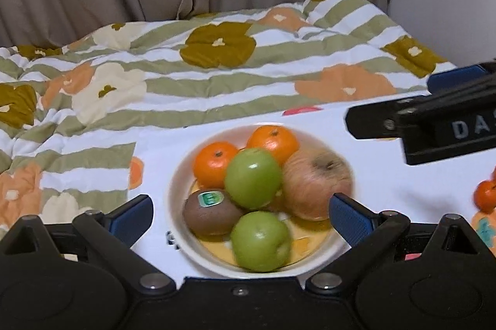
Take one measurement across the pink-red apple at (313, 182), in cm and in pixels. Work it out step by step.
Actual size ≈ 7.1 cm
Edge pixels: (288, 210), (339, 156)
Size in pixels = sqrt((339 - 288)^2 + (210 - 156)^2) = 74 px
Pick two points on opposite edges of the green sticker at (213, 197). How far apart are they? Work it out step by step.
Actual size ≈ 2.3 cm
Edge pixels: (199, 201), (223, 195)
Size in pixels = sqrt((223 - 199)^2 + (201 - 195)^2) = 25 px
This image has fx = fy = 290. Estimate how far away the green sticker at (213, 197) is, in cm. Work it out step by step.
Depth = focal length * actual size / size in pixels = 290 * 2.3 / 25 = 26.7 cm
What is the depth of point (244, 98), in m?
0.76
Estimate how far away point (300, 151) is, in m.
0.28
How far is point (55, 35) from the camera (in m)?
1.20
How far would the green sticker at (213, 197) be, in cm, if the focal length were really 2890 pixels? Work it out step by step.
Depth = focal length * actual size / size in pixels = 2890 * 2.3 / 25 = 265.9 cm
